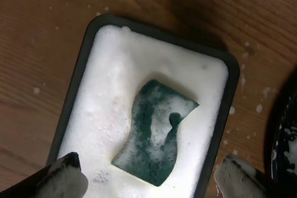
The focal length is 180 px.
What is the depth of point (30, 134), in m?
0.236
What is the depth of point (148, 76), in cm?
22.5
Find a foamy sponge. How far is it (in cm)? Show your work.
Location: (153, 132)
Endpoints: (136, 176), (172, 89)
Span in the image = sqrt((172 - 136)^2 + (176 - 89)^2) = 94 px
True span: about 11.4 cm
Depth = focal length * true span / span in the image = 180 * 11.4 / 94 = 21.8 cm
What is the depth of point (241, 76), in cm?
25.5
